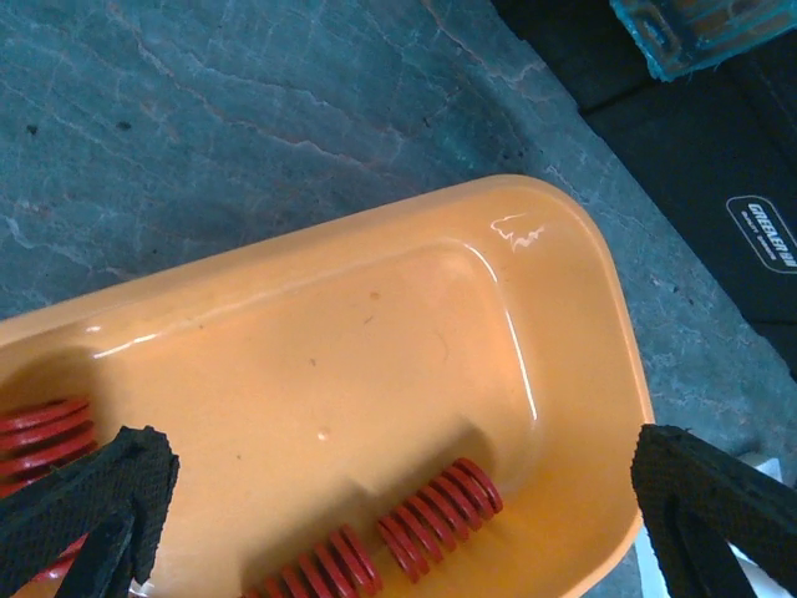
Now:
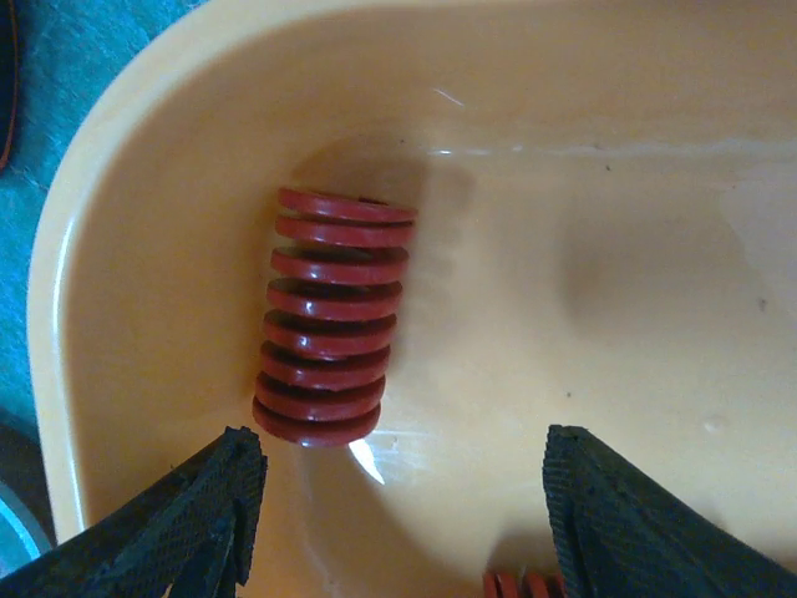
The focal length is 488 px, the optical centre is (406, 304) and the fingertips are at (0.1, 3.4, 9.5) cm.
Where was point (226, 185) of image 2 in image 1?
out of view
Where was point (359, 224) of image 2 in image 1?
[50, 422]
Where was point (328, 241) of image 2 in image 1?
[30, 440]
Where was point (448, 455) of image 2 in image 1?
[179, 533]
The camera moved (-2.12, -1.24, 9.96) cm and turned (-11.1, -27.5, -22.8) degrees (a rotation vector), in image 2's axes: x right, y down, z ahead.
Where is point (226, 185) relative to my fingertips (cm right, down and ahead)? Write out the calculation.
In image 1: out of view, so can't triangulate
Depth by eye ≈ 9.4 cm
Right of the camera = (x - centre x) * depth / focal length = (226 - 406) * 9.4 / 488 = -3.5 cm
Down from the camera = (y - centre y) * depth / focal length = (185 - 304) * 9.4 / 488 = -2.3 cm
From the fingertips = (right, down, depth) - fingertips = (-3.5, -2.3, 9.4) - (0.1, 3.4, 9.5) = (-3.6, -5.7, -0.1) cm
Between the fingers? no
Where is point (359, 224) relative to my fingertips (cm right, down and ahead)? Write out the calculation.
In image 1: (50, 422)
Lens distortion: small, but there's too little parallax to triangulate reliably
Depth by eye ≈ 10.2 cm
Right of the camera = (x - centre x) * depth / focal length = (359 - 406) * 10.2 / 488 = -1.0 cm
Down from the camera = (y - centre y) * depth / focal length = (224 - 304) * 10.2 / 488 = -1.7 cm
From the fingertips = (right, down, depth) - fingertips = (-1.0, -1.7, 10.2) - (0.1, 3.4, 9.5) = (-1.1, -5.1, 0.7) cm
Between the fingers? no
